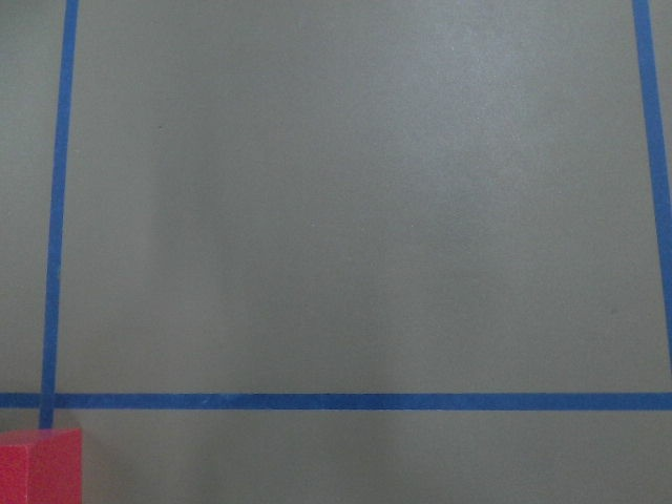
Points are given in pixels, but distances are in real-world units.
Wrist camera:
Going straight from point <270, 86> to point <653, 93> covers 9.8 inches.
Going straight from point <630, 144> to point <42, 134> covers 15.8 inches.
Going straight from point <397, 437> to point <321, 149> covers 7.5 inches.
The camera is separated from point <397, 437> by 11.6 inches.
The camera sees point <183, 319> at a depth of 12.6 inches.
